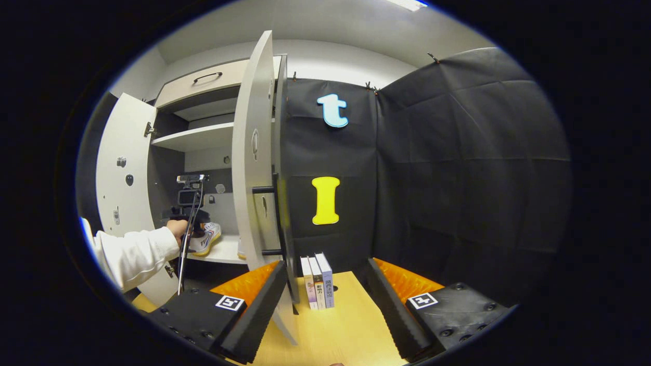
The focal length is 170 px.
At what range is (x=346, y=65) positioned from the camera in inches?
46.05

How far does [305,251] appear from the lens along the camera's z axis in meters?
1.022

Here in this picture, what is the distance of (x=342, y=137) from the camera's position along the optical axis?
3.568 feet

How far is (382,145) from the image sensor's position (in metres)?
1.096

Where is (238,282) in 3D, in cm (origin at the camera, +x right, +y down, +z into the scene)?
(-6.3, 8.1, 8.8)

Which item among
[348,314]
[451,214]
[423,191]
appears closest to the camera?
[348,314]

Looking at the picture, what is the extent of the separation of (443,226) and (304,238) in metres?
0.817

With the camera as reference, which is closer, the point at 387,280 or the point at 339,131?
the point at 387,280

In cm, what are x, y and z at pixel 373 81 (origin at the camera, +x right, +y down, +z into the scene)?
(43.8, -104.7, 122.0)

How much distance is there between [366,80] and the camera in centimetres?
120.5

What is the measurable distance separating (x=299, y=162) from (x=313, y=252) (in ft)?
2.235

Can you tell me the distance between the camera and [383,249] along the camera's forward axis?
1019 mm

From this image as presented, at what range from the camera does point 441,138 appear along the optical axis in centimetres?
62.8

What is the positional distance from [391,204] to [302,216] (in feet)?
1.868

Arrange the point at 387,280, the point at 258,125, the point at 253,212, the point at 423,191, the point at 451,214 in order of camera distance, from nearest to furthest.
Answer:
the point at 387,280 → the point at 253,212 → the point at 258,125 → the point at 451,214 → the point at 423,191

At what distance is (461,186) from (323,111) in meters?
0.973

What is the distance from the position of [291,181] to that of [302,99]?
2.143 feet

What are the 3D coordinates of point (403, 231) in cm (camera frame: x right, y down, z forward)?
(45.8, 32.1, 87.3)

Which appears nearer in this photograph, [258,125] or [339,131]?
[258,125]

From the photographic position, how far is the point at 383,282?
3.63 inches

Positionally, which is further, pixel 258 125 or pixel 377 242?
pixel 377 242

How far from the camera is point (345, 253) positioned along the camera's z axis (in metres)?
1.092

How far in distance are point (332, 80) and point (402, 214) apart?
1.230 meters
